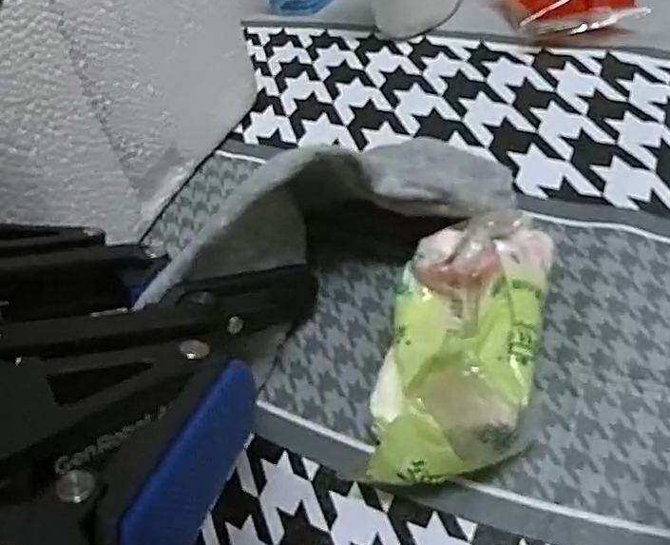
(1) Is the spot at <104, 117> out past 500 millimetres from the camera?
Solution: No
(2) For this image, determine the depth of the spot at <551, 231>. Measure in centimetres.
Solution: I'd estimate 20.1 centimetres.
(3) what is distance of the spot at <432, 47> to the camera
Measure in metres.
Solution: Approximately 0.309 metres.
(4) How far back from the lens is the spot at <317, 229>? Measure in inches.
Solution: Maybe 9.2 inches.
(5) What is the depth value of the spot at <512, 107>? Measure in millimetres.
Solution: Roughly 255 millimetres from the viewpoint.
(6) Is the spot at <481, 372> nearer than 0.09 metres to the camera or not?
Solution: No
